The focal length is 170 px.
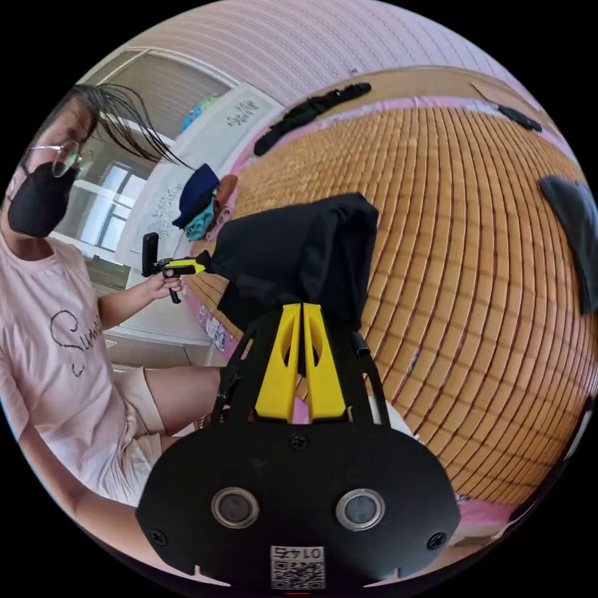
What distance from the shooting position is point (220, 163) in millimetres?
1157

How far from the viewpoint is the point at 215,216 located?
0.79 metres

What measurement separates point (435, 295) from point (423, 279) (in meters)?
0.03

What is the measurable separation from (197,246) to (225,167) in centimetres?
81.7

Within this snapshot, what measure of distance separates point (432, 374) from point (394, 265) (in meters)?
0.19

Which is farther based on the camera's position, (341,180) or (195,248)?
(195,248)

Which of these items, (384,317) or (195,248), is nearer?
(384,317)

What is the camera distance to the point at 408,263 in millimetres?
257

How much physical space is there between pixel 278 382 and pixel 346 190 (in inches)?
18.29

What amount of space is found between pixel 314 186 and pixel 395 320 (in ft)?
1.47

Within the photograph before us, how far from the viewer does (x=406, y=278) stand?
255 millimetres

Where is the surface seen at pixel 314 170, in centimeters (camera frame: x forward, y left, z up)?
(48.8, -5.2, 44.2)

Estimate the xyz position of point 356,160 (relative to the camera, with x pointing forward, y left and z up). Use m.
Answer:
(0.383, -0.162, 0.404)

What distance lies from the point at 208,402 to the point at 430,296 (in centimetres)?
61.0

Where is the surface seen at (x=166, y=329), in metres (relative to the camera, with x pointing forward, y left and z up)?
(1.378, 1.271, -0.249)

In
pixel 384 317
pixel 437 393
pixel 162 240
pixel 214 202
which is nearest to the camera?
pixel 437 393

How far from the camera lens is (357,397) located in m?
0.06

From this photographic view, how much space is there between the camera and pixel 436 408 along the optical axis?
17.4 cm

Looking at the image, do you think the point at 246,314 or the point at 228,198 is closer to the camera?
the point at 246,314

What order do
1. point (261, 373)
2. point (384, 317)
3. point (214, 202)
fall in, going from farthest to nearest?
1. point (214, 202)
2. point (384, 317)
3. point (261, 373)

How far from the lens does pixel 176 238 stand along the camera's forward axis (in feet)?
3.69

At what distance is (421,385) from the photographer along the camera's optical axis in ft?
0.65

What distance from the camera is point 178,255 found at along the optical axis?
1.17 metres
